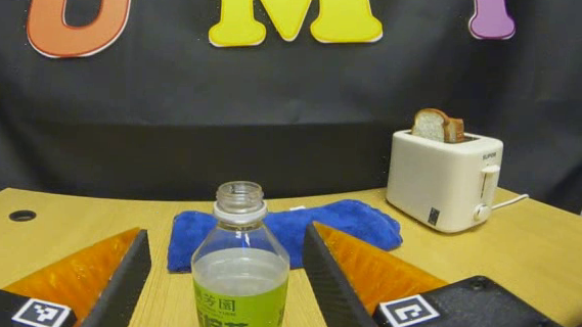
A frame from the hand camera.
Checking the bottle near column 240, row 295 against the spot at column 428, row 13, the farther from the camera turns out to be the spot at column 428, row 13.
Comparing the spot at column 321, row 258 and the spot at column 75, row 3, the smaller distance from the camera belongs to the spot at column 321, row 258.
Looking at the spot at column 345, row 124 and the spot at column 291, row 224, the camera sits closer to the spot at column 291, row 224.
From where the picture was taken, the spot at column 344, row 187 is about 640 mm away.
